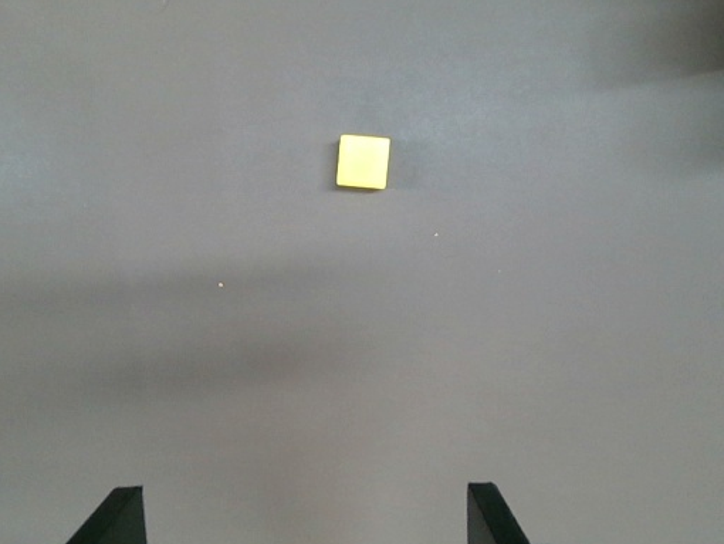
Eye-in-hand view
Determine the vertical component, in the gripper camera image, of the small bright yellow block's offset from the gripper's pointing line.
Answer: Viewed through the wrist-mounted camera, the small bright yellow block is displaced vertically from the gripper's boresight by 14.0 cm up.
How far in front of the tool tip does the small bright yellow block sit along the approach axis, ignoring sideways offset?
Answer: Along the tool axis, the small bright yellow block sits beyond the tool tip by 39.9 cm.
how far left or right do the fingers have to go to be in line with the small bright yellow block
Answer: Taken left-right from the claw, the small bright yellow block is located 3.4 cm right.
